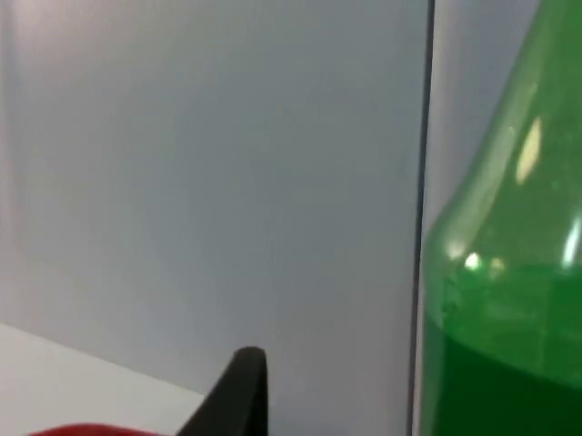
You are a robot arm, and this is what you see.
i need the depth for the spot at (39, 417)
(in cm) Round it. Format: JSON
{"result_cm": 36}
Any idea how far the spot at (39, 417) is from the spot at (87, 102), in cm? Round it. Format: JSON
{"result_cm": 21}
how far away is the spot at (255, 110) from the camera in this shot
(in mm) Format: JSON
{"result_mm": 302}
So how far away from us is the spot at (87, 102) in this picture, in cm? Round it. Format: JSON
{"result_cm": 37}
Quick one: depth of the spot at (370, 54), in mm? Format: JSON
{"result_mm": 260}
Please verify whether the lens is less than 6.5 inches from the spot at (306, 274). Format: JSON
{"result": false}
